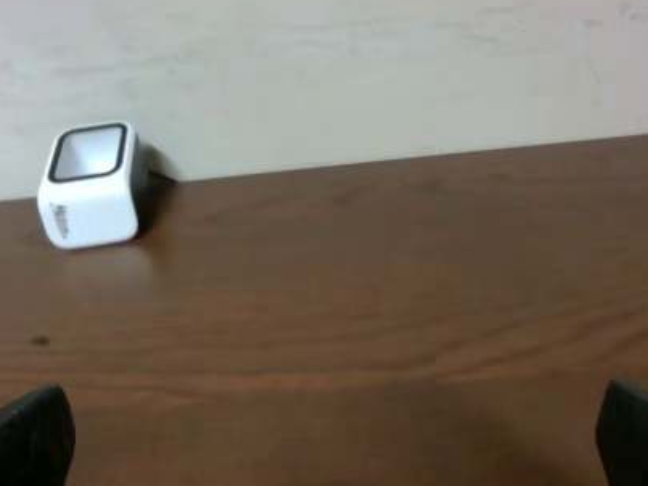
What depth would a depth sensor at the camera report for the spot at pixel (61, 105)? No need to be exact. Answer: 57 cm
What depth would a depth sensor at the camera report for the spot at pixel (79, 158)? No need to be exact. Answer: 52 cm
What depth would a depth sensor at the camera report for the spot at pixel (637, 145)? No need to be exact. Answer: 57 cm
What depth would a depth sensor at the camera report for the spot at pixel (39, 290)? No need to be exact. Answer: 46 cm
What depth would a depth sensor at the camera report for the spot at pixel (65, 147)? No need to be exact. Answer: 53 cm
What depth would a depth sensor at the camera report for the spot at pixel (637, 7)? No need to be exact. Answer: 51 cm
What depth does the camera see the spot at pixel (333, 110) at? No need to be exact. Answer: 57 cm
